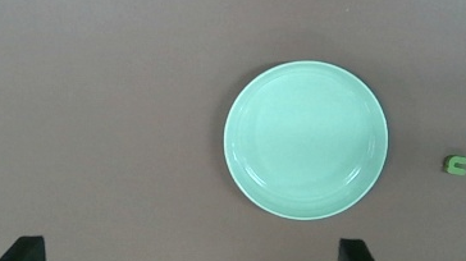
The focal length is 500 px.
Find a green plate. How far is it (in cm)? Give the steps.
Location: (305, 128)
Edges: (224, 140), (387, 140)
Size in pixels = 387 − 224 = 163 px
True size ≈ 19.8 cm
Distance from the camera = focal length × true size / size in pixels = 500 × 19.8 / 163 = 60.7 cm
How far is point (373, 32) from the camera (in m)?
0.61
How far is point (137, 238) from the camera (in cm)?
65.5
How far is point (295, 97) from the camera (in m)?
0.62
